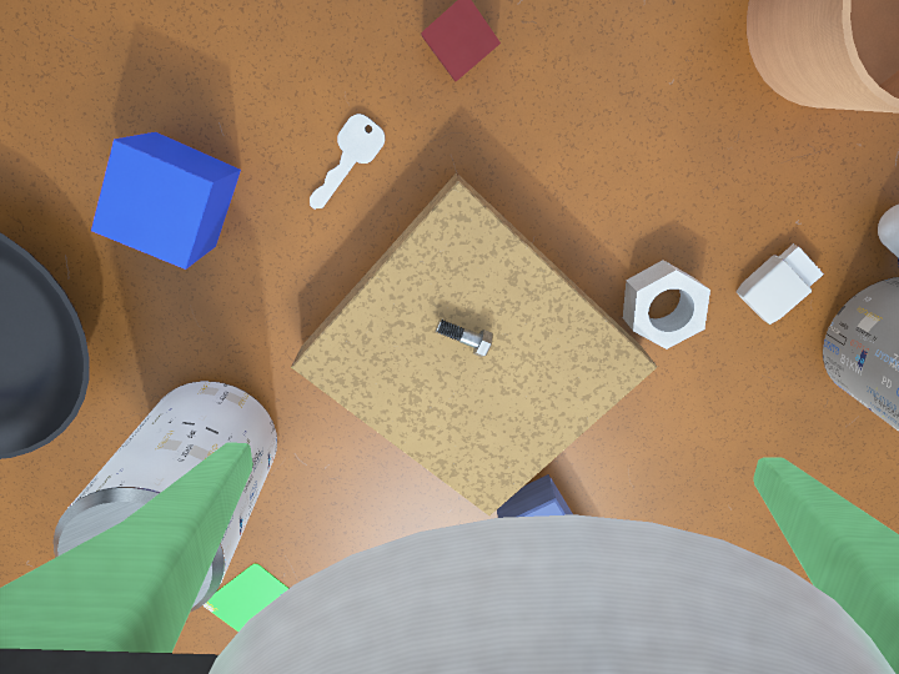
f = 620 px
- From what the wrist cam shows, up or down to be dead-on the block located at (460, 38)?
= up
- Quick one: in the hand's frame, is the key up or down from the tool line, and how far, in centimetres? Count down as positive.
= -2
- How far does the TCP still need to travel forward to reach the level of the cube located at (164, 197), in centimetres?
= 18
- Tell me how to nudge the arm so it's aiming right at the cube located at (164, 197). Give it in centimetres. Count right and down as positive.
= -14, -1
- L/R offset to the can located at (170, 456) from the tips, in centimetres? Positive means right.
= -14
